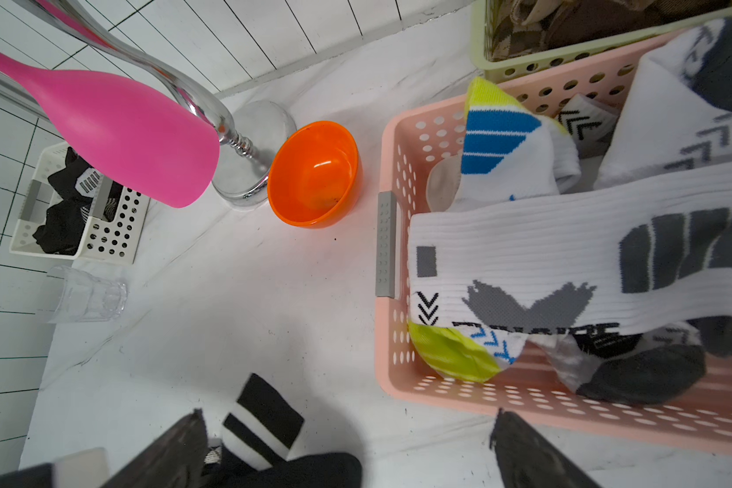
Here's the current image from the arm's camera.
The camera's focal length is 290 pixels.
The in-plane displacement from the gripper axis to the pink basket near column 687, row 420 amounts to 18.7 centimetres right and 5.7 centimetres down.
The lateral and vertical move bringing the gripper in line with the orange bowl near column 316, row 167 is 3.9 centimetres left and 2.6 centimetres up.
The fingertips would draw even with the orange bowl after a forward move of 29.8 centimetres.
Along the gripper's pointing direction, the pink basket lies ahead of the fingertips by 4.8 centimetres.
